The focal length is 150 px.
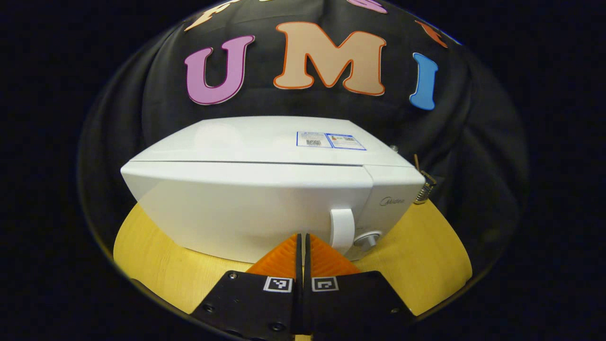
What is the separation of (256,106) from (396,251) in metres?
0.623

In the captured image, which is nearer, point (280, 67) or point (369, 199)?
point (369, 199)

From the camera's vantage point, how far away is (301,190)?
11.1cm

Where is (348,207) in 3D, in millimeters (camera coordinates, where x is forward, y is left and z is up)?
(126, -40, -33)

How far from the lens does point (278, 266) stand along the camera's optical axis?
8.6 centimetres

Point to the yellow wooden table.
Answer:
[426, 265]

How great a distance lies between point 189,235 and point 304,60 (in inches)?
21.81

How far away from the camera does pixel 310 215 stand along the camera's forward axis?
0.424 feet

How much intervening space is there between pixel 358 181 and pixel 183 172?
15.1 centimetres

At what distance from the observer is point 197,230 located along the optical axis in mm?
154

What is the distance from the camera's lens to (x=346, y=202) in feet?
0.399

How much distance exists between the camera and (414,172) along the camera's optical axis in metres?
0.128

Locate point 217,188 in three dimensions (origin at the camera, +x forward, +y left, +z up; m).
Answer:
(0.108, 0.069, -0.013)

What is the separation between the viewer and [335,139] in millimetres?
189

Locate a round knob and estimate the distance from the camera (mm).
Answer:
(366, 239), 163 mm

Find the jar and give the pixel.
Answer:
(423,189)

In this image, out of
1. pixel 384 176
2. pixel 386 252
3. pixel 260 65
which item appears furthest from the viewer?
pixel 260 65

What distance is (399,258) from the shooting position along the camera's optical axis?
0.799ft

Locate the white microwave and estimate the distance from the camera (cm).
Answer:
(265, 199), 11.6 cm

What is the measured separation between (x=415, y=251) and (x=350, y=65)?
0.634m

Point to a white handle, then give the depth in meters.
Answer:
(342, 228), 0.119 meters

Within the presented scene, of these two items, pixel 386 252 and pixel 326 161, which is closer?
pixel 326 161
